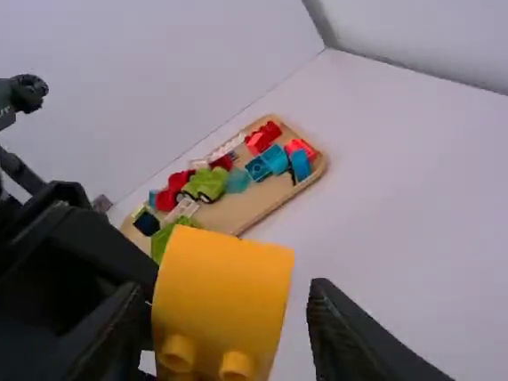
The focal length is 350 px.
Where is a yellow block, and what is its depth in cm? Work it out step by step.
Location: (221, 285)
Opposite edges: (153, 299), (281, 324)
Apparent span = √((281 − 153)² + (324 − 299)²) = 130 px
Physical span ≈ 3.1 cm
Distance = focal length × physical span / apparent span = 350 × 3.1 / 130 = 8.3 cm
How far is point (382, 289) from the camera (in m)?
0.304
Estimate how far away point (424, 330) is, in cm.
26.1
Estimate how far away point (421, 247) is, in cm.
31.3
